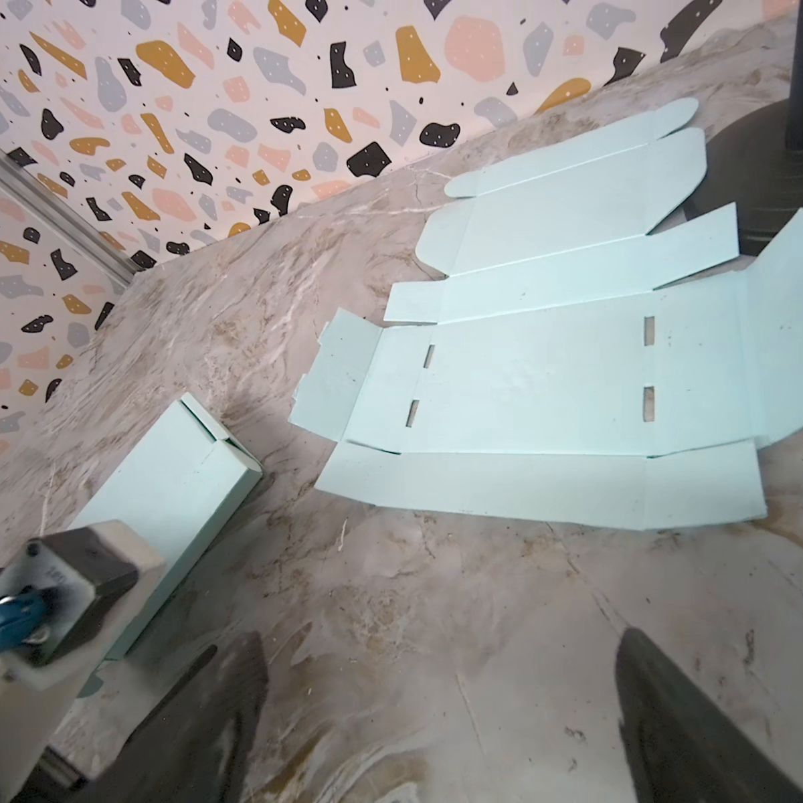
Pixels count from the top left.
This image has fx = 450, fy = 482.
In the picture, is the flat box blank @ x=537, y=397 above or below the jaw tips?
above
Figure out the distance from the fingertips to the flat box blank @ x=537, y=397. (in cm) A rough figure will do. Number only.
18
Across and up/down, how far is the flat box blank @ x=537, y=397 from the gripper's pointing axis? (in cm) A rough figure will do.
right 6 and down 3
